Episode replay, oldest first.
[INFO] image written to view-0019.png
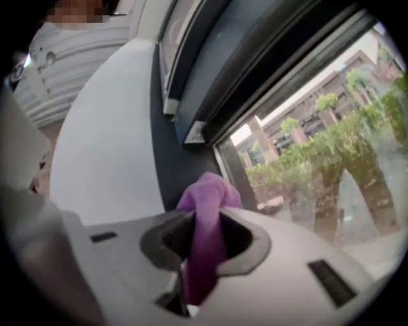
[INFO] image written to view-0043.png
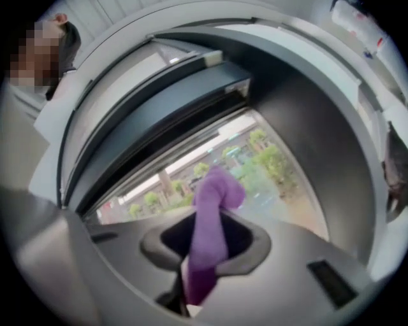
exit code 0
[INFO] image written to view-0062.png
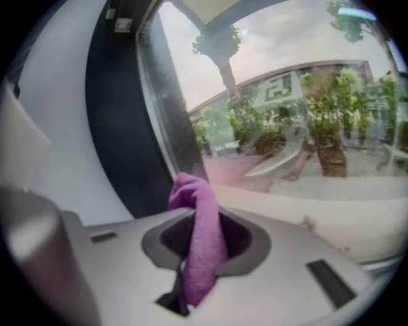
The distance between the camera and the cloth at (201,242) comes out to 6.9 centimeters.
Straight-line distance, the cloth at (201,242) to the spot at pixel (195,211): 3.0 centimeters.
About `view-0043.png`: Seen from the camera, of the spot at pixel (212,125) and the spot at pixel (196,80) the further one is the spot at pixel (212,125).
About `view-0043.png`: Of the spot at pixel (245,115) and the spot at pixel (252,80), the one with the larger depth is the spot at pixel (245,115).
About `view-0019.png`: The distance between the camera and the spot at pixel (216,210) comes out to 10.2 centimeters.
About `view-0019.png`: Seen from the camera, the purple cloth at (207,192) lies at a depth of 11.5 centimeters.
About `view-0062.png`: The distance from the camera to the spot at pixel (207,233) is 7.4 centimeters.
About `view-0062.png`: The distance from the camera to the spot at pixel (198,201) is 9.7 centimeters.
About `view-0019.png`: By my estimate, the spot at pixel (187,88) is 11.2 centimeters from the camera.
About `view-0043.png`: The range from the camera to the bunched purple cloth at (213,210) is 9.3 centimeters.
